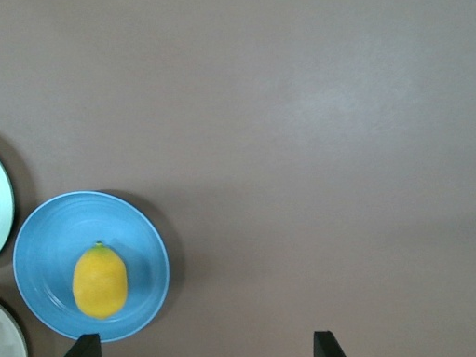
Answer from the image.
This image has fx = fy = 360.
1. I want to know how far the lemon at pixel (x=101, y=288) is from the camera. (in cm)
41.5 cm
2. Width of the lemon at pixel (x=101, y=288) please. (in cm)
6.1 cm
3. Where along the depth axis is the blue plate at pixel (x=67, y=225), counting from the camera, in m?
0.461 m
